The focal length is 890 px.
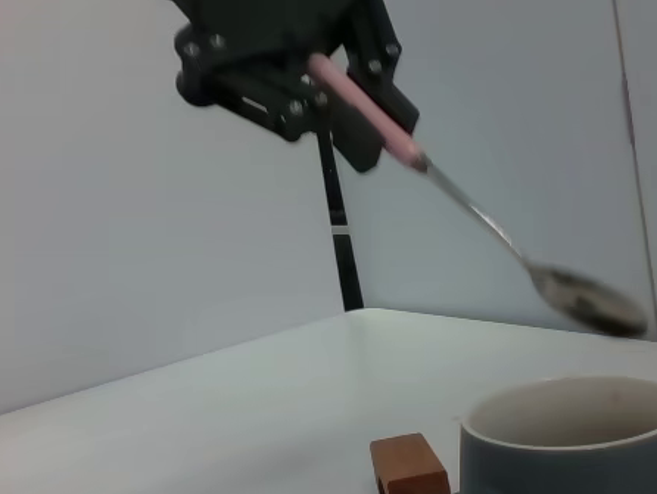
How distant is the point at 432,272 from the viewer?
2.980 ft

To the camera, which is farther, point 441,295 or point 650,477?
point 441,295

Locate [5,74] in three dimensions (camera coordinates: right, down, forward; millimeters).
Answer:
(-290, -155, 802)

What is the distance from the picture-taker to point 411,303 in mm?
950

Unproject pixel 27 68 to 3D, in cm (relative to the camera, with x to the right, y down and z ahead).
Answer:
(-27.4, -16.2, 81.2)

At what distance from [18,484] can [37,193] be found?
306 mm

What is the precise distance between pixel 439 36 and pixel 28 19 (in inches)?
14.64

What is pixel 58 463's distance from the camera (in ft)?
2.097

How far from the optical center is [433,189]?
0.873 meters

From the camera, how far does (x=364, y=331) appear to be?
900 millimetres

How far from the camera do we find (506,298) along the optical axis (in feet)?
2.715

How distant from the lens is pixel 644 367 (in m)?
0.636

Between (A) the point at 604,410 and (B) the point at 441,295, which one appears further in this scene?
(B) the point at 441,295

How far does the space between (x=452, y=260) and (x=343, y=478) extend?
0.392 metres

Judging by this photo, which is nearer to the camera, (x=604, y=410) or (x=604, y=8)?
(x=604, y=410)

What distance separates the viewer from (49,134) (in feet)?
2.706

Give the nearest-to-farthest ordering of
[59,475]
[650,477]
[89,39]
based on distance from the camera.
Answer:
[650,477] → [59,475] → [89,39]

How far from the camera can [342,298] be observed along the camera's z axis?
1.006m

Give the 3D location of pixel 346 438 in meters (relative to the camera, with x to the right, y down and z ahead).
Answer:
(0.012, 0.127, 0.589)

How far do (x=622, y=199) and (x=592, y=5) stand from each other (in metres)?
0.146

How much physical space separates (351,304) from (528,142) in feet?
1.105

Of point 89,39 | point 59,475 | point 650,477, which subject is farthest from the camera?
point 89,39

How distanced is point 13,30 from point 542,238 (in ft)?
1.650
